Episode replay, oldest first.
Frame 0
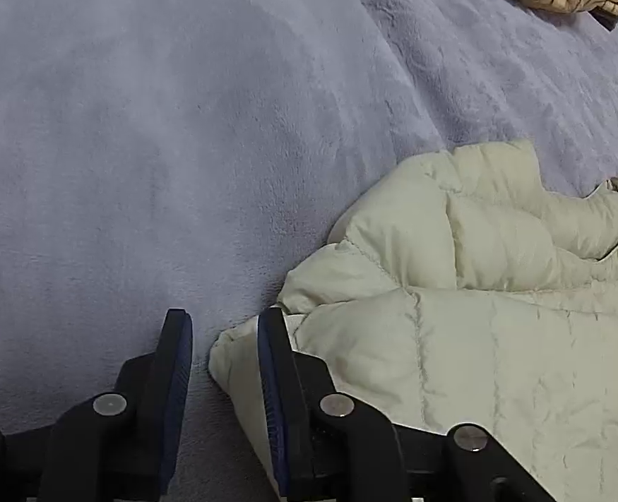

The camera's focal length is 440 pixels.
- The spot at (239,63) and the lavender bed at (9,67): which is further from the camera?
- The spot at (239,63).
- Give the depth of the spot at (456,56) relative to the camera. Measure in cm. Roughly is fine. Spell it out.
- Twenty-six centimetres.
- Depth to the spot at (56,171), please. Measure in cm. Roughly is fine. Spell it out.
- Thirteen centimetres.
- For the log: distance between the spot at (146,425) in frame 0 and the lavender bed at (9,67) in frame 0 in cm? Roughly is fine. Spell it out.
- Fourteen centimetres.
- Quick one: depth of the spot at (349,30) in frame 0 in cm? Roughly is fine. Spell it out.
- Twenty-two centimetres.
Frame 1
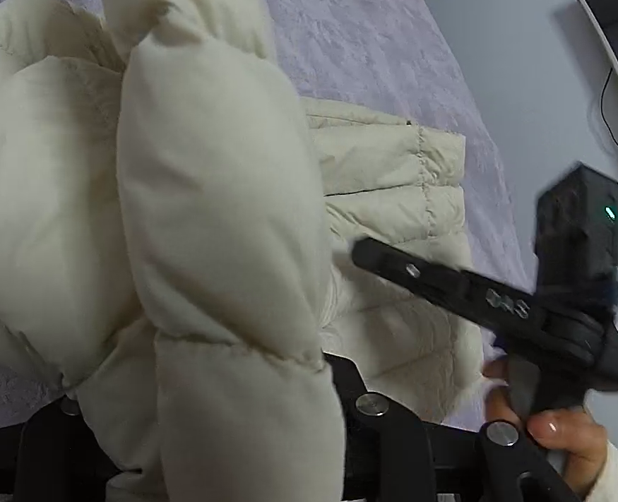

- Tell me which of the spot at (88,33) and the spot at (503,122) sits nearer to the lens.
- The spot at (88,33).
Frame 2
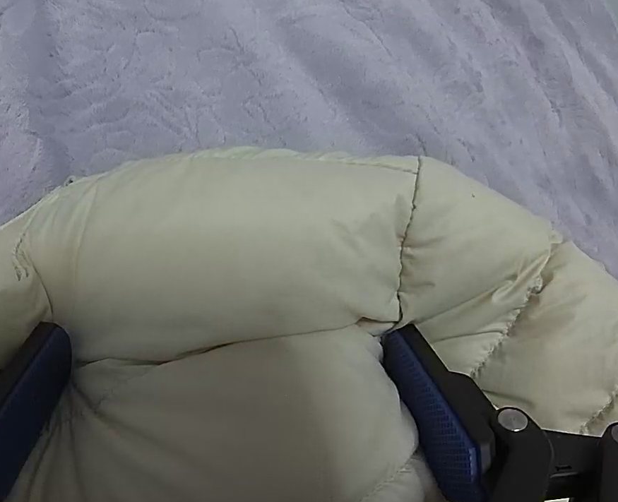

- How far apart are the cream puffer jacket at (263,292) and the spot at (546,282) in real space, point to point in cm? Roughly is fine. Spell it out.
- Eight centimetres.
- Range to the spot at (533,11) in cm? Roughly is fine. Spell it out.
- Twenty-nine centimetres.
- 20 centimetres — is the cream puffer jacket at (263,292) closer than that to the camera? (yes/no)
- Yes.
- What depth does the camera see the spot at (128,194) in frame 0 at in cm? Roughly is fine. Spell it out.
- Fourteen centimetres.
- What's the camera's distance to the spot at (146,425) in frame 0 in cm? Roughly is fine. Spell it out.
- Eight centimetres.
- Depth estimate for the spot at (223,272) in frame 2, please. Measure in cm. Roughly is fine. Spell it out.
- Ten centimetres.
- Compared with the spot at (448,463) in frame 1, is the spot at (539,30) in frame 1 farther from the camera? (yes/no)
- Yes.
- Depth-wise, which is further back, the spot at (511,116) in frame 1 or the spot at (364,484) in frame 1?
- The spot at (511,116) in frame 1.
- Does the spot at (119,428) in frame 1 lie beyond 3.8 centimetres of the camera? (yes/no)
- Yes.
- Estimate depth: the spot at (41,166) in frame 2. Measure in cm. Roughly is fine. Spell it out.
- Twelve centimetres.
